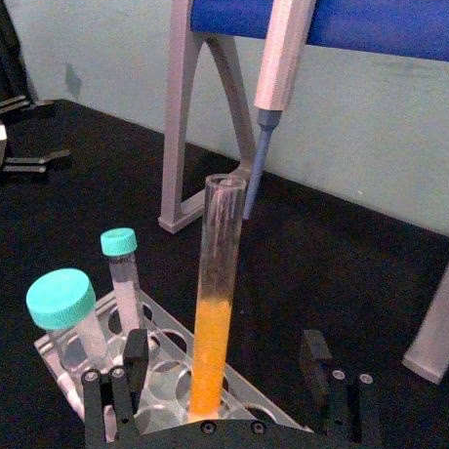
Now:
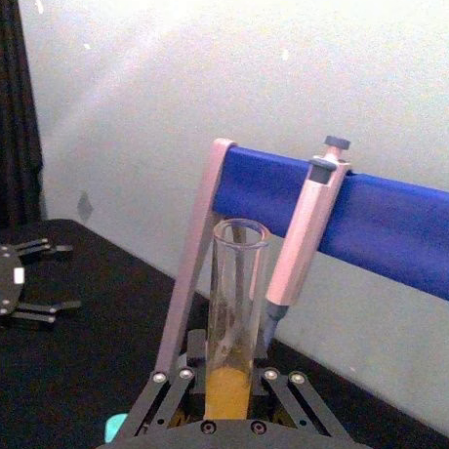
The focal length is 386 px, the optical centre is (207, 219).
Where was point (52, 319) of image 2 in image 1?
[43, 169]
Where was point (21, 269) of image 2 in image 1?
[2, 126]
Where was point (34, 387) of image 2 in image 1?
[47, 246]
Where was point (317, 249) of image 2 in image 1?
[308, 41]
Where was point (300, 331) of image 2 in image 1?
[306, 165]
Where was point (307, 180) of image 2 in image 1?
out of view
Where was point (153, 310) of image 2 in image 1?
[156, 168]
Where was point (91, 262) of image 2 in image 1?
[88, 133]
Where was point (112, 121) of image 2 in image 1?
out of view
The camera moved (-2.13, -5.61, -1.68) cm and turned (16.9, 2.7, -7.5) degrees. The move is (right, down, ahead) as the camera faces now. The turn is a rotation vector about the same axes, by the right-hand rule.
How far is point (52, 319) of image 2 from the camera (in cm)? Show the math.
In image 1: (43, 169)
Lens distortion: small
Corrected for the turn = (43, 169) rotated by (-16.9, -2.7, 7.5) degrees = (22, 261)
Parallax in y = 261 - 319 = -58 px
Pixels from centre = 261 - 219 = 42 px
Depth = (focal length × move down - pixels from centre × move ahead) / parallax = (386 × (-5.61) - 42 × (-1.68)) / (-58) = (-2165.46 - (-70.56)) / (-58) = -2094.9 / (-58) = 36.1 cm
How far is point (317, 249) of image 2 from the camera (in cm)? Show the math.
In image 1: (308, 41)
Lens distortion: small
Corrected for the turn = (308, 41) rotated by (-16.9, -2.7, 7.5) degrees = (295, 179)
Parallax in y = 179 - 249 = -70 px
Pixels from centre = 179 - 219 = -40 px
Depth = (focal length × move down - pixels from centre × move ahead) / parallax = (386 × (-5.61) - (-40) × (-1.68)) / (-70) = (-2165.46 - 67.2) / (-70) = -2232.66 / (-70) = 31.9 cm
